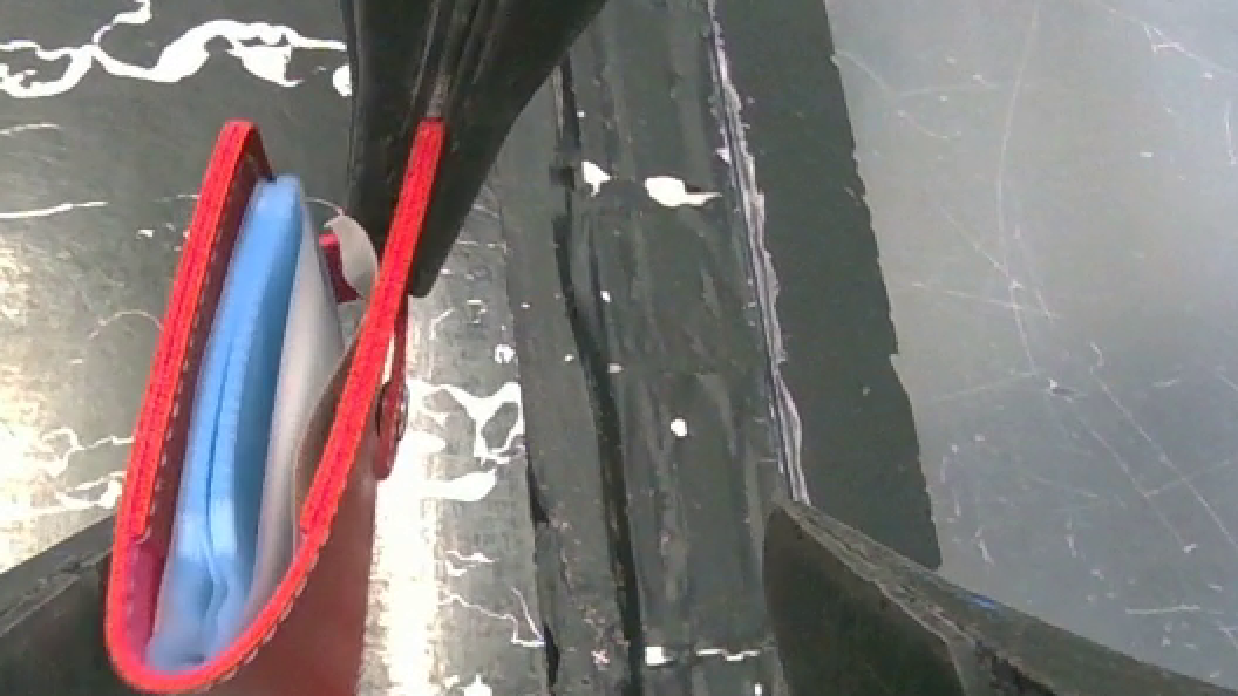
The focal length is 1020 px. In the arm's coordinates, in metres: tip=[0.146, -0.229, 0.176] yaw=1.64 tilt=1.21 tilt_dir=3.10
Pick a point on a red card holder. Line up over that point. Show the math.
Red card holder: at (240, 687)
Where the gripper would land: (316, 627)
Offset right in the image ~ -0.033 m
Offset up in the image ~ -0.024 m
Image right, in the arm's axes = (cos(yaw), sin(yaw)) = (cos(1.64), sin(1.64)) = (-0.069, 0.998)
Image up, in the arm's axes = (-sin(yaw), cos(yaw)) = (-0.998, -0.069)
Move = offset right * image right + offset up * image up = -0.033 * (-0.069, 0.998) + (-0.024) * (-0.998, -0.069) = (0.026, -0.031) m
New position = tip + move = (0.146, -0.229) + (0.026, -0.031) = (0.172, -0.260) m
Distance to move = sqrt(0.026**2 + (-0.031)**2) = 0.040 m
Lined up to begin with (within 0.02 m)? 0.040 >= 0.02, so no
